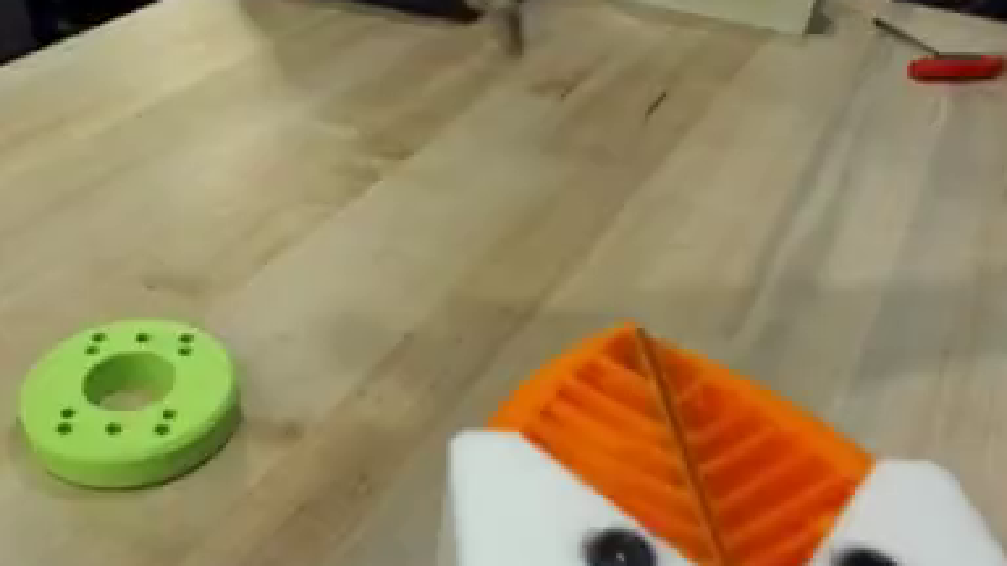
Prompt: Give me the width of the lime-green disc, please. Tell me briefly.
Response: The lime-green disc is roughly 85 mm across.

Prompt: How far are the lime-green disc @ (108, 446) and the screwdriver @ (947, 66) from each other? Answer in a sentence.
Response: Measured point to point, the lime-green disc @ (108, 446) and the screwdriver @ (947, 66) are 676 mm apart.

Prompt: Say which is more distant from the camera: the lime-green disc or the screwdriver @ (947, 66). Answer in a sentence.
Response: In terms of distance to the camera, between the lime-green disc and the screwdriver @ (947, 66) the larger belongs to the screwdriver.

